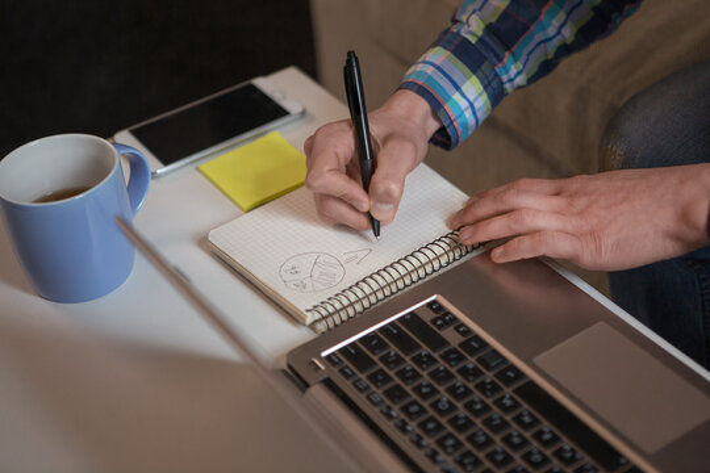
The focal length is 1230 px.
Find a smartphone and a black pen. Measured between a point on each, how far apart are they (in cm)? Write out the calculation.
Smartphone: pixel (211, 124), depth ≈ 97.7 cm
Black pen: pixel (360, 125), depth ≈ 84.2 cm
Difference across the image ≈ 11.9 cm
Depth difference = 97.7 − 84.2 = 13.5 cm
Total distance = √(difference across the image² + depth difference²) = √(11.9² + 13.5²) = 18.0 cm
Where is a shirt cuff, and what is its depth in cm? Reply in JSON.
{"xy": [455, 86], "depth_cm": 95.2}
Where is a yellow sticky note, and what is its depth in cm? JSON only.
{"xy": [257, 171], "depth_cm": 92.6}
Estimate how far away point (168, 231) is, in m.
0.888
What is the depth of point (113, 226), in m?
0.814
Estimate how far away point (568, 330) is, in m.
0.783
